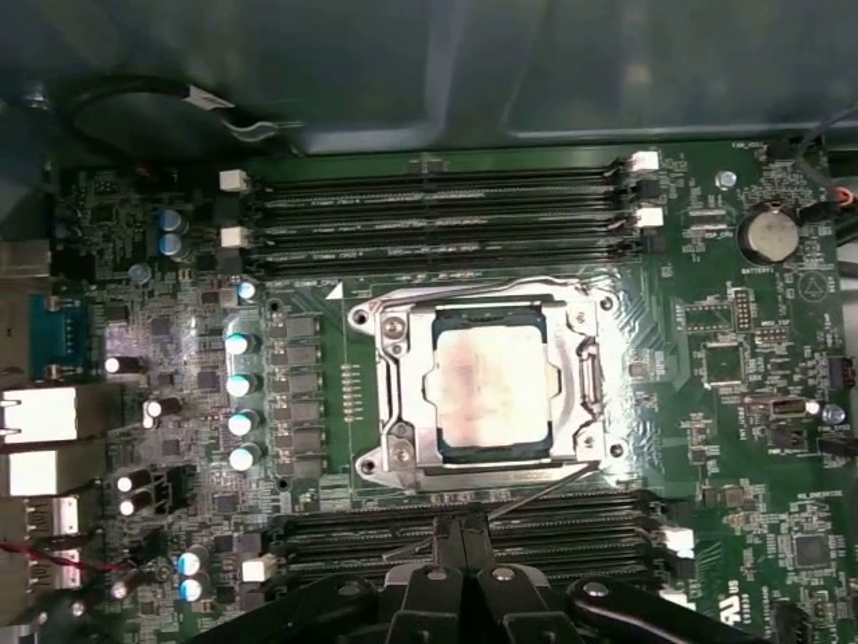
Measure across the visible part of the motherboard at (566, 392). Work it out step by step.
Actual size ~ 28.5 cm
Edges: (119, 392), (849, 392)
Size in the image = 849 - 119 = 730 px
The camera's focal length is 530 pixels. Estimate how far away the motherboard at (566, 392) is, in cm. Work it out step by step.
Depth = focal length * actual size / size in the image = 530 * 28.5 / 730 = 20.7 cm
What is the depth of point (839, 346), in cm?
21.1
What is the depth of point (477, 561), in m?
0.126
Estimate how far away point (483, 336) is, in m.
0.198
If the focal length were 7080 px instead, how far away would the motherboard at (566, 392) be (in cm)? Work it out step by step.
Depth = focal length * actual size / size in the image = 7080 * 28.5 / 730 = 276.4 cm
